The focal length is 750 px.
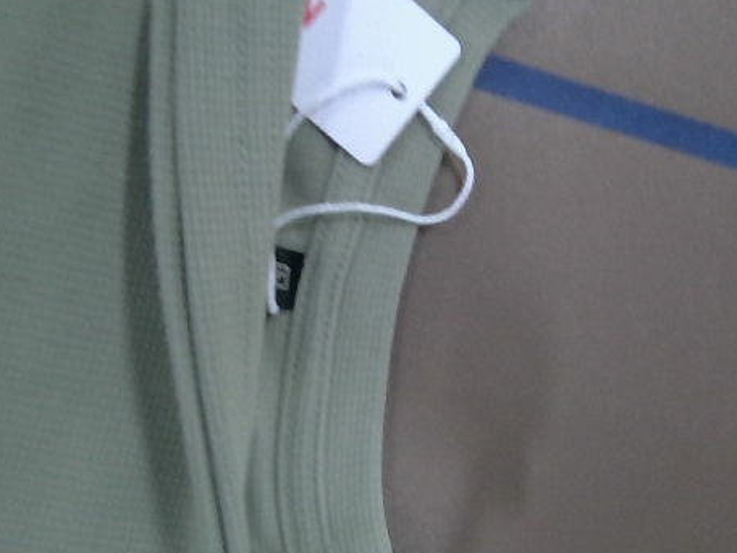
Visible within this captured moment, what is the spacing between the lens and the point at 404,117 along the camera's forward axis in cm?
18.9

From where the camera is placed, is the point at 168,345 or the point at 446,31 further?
the point at 446,31

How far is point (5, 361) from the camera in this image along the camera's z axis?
171 mm

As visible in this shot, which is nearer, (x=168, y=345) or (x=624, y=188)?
(x=168, y=345)

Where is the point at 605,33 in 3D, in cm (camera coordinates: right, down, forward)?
(6.4, -6.6, 20.2)

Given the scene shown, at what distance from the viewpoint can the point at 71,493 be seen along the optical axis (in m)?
0.172

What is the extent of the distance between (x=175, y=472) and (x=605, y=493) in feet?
0.376

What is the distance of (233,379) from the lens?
16.6cm

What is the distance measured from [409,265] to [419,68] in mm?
50

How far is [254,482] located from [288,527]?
0.014 m

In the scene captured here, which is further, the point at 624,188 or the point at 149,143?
the point at 624,188

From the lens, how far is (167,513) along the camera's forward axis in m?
0.176

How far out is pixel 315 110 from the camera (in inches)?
7.30

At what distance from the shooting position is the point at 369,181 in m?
0.188

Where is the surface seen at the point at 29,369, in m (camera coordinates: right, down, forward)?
(-0.077, 0.021, 0.172)

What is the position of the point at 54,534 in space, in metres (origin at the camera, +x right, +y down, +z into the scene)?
(-0.072, 0.059, 0.171)

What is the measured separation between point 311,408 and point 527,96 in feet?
0.325

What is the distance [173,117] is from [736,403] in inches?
6.68

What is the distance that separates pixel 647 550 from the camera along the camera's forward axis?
0.205 meters

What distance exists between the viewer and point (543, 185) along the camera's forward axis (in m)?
0.199

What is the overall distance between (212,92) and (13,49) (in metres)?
0.046
